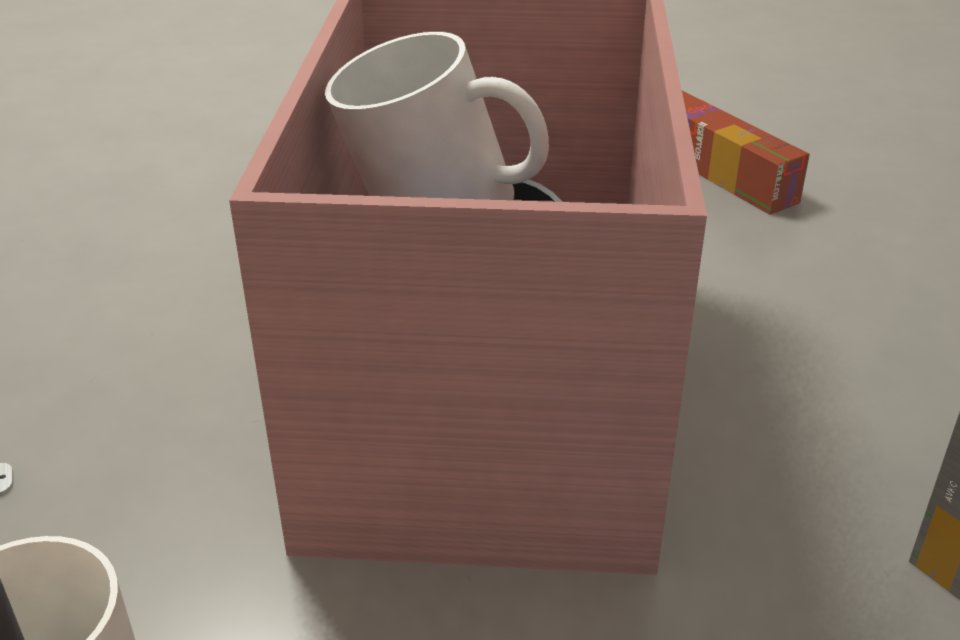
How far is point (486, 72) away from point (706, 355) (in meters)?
0.24

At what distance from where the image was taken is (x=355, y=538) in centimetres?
56.5

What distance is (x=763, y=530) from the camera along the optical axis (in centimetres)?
59.1

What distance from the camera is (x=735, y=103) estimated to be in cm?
105.2

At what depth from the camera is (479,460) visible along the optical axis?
1.725 feet

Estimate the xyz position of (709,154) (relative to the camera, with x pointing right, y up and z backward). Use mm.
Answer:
(197, 142, -910)

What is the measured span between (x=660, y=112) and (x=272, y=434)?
263 millimetres

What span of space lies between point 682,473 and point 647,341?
0.583 ft

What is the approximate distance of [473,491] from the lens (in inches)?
21.20

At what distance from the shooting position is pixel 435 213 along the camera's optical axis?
0.45 m

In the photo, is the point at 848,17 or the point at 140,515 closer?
the point at 140,515

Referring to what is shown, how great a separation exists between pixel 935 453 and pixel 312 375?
38.4 cm

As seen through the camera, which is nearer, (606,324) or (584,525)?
(606,324)

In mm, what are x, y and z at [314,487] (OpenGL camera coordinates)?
(-85, -86, -545)

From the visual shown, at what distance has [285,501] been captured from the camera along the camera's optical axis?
1.813ft

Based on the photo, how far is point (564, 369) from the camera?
489mm

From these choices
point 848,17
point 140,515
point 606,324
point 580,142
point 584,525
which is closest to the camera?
point 606,324

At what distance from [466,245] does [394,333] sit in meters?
0.06

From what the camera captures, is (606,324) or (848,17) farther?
(848,17)

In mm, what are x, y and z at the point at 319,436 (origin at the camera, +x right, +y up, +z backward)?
(-79, -57, -524)

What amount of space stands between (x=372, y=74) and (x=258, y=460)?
0.24m

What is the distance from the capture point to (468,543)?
0.56 meters

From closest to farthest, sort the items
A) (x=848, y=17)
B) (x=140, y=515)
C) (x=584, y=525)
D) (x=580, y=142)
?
(x=584, y=525), (x=140, y=515), (x=580, y=142), (x=848, y=17)
